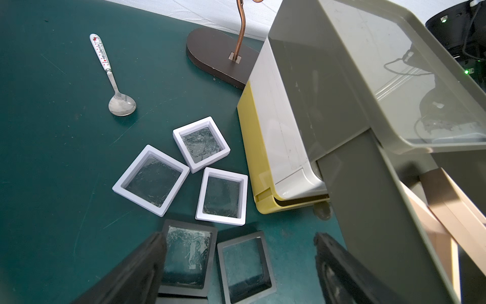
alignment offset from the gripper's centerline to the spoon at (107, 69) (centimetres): left by 22.0 / up by 7.0
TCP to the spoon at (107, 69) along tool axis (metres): 0.243
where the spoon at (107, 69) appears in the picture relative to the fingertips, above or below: above
